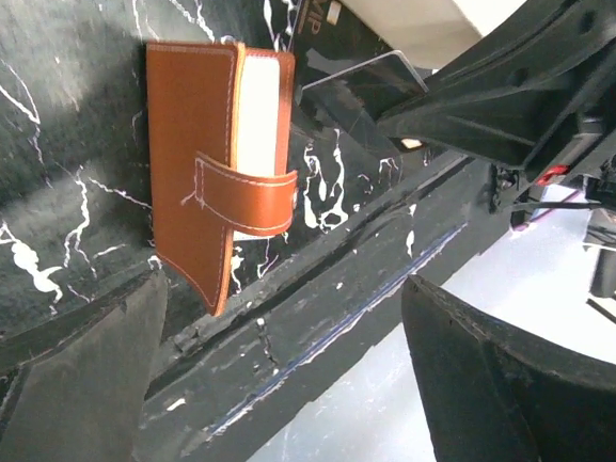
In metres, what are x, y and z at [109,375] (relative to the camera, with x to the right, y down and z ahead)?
(-0.044, 0.032, 0.100)

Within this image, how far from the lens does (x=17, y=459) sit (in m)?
0.066

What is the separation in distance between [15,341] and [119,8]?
0.159 meters

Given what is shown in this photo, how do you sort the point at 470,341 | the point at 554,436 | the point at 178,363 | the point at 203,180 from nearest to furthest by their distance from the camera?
the point at 554,436 → the point at 470,341 → the point at 203,180 → the point at 178,363

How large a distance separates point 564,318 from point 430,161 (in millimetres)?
680

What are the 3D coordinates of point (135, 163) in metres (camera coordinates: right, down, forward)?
(-0.084, -0.033, 0.220)

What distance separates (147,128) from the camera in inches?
8.59

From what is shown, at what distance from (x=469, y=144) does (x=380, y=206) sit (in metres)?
0.130

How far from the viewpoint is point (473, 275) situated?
1.779ft

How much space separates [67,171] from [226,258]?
0.082 metres

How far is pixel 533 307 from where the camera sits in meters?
0.746

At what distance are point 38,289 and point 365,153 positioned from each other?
0.225 m

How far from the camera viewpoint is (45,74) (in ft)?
0.593

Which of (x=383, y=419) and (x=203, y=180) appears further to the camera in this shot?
(x=383, y=419)

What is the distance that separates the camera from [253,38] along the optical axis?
0.241m

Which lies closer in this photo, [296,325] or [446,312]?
[446,312]

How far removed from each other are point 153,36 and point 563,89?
0.588 feet

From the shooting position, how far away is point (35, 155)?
0.620 feet

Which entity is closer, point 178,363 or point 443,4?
point 443,4

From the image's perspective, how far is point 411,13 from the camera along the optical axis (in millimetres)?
252

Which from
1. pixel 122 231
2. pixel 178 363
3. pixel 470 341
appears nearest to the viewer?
pixel 470 341

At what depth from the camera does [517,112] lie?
8.83 inches

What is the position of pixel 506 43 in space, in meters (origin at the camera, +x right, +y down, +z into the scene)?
(0.086, -0.082, 0.203)
